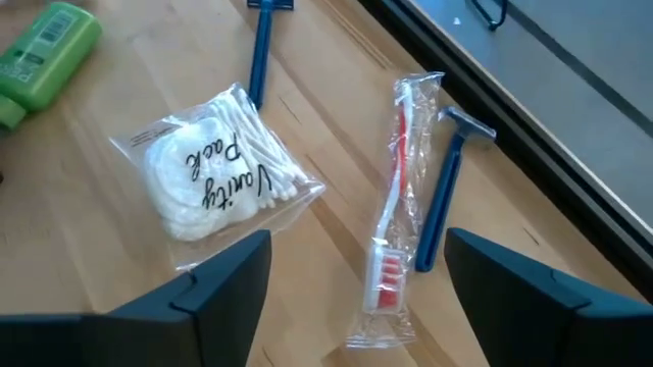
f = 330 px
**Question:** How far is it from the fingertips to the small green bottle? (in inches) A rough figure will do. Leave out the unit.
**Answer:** 10

